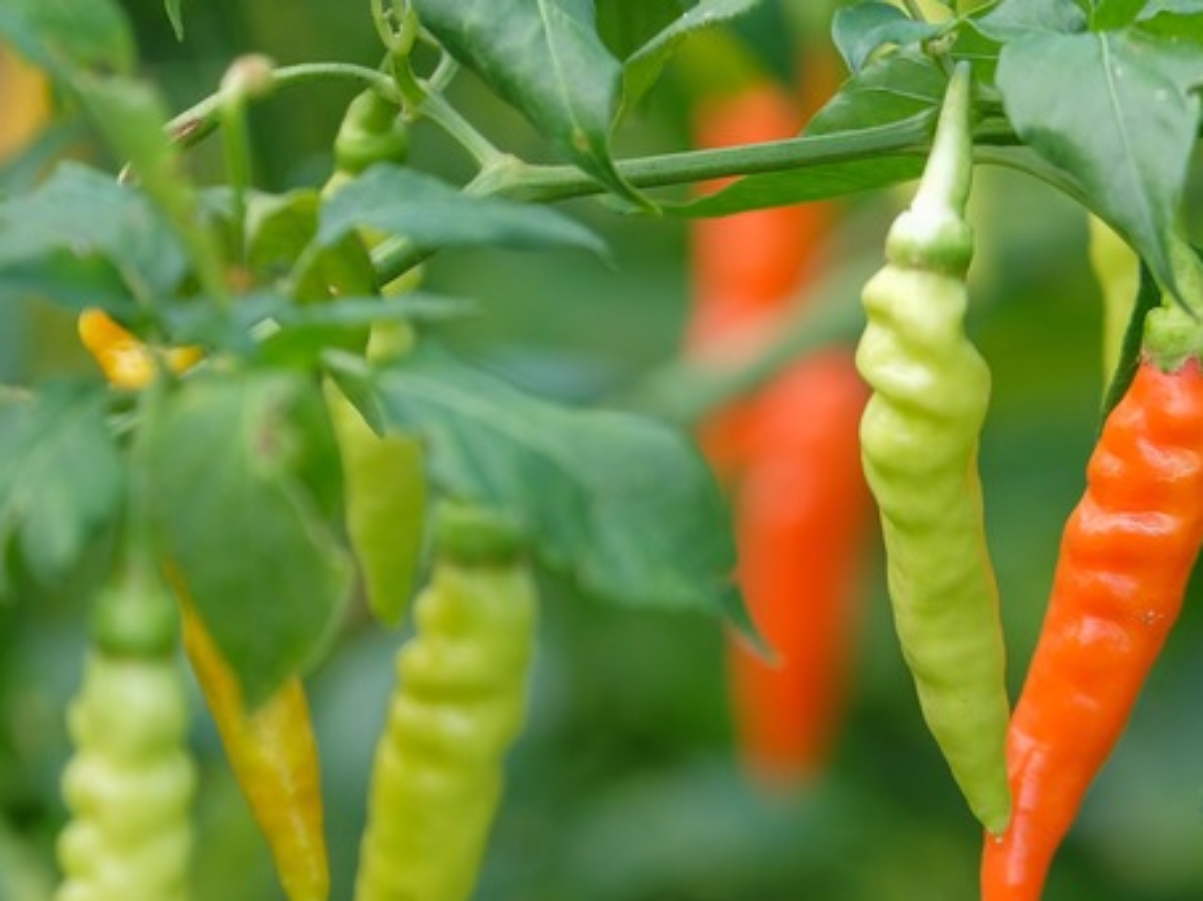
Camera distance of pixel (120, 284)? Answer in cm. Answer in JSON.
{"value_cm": 37.5}
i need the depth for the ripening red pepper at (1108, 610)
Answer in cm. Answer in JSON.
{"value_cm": 41.0}
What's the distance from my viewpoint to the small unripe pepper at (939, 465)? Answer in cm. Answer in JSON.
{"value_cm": 39.0}
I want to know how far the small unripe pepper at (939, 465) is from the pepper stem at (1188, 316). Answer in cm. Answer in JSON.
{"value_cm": 3.2}
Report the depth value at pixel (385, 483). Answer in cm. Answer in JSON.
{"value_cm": 42.1}
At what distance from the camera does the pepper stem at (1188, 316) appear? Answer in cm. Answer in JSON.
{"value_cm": 40.6}
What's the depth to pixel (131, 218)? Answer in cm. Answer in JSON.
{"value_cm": 37.4}
